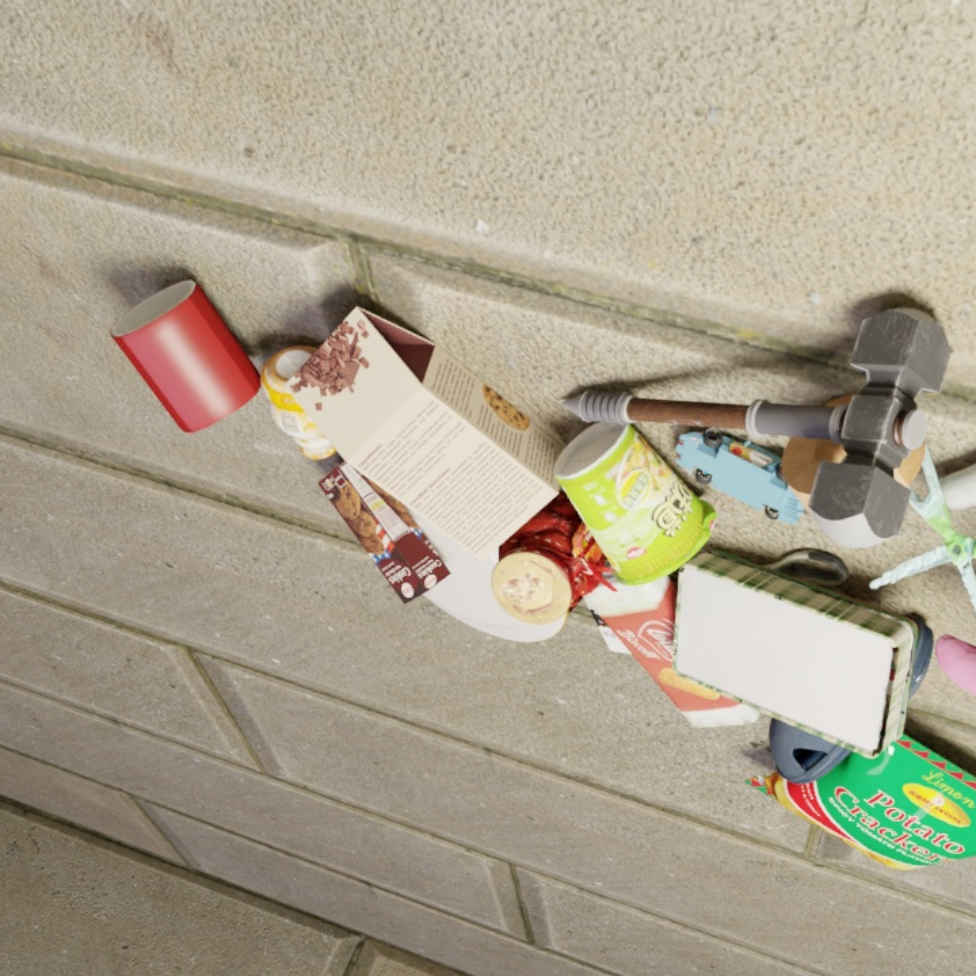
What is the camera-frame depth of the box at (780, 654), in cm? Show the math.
Edge pixels: (675, 611), (911, 696)
True span across the line of sight ≈ 20.7 cm
Apparent span = √((911 − 675)² + (696 − 611)²) = 251 px
Focal length ≈ 1240 px
Depth = focal length × true span / apparent span = 1240 × 20.7 / 251 = 102.3 cm
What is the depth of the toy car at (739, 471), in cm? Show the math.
Edge pixels: (674, 446), (804, 509)
True span across the line of sight ≈ 11.0 cm
Apparent span = √((804 − 674)² + (509 − 446)²) = 144 px
Depth = focal length × true span / apparent span = 1240 × 11.0 / 144 = 94.7 cm
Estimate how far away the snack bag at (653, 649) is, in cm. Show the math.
Edge pixels: (615, 580), (712, 727)
True span across the line of sight ≈ 16.2 cm
Apparent span = √((712 − 615)² + (727 − 580)²) = 176 px
Depth = focal length × true span / apparent span = 1240 × 16.2 / 176 = 114.1 cm
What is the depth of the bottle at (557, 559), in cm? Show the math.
Edge pixels: (501, 607), (587, 529)
True span across the line of sight ≈ 9.9 cm
Apparent span = √((587 − 501)² + (607 − 529)²) = 116 px
Depth = focal length × true span / apparent span = 1240 × 9.9 / 116 = 105.8 cm
